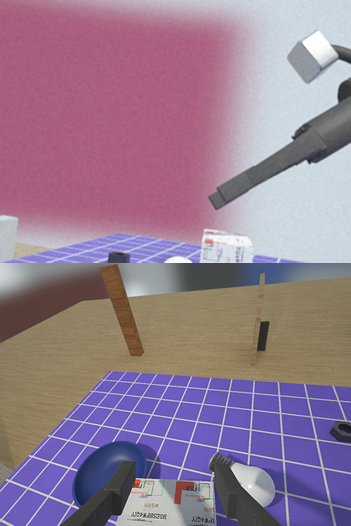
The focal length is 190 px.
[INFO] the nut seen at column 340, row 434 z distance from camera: 25.5 centimeters
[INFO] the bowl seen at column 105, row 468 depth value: 28.3 centimeters
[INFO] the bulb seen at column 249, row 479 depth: 20.3 centimeters
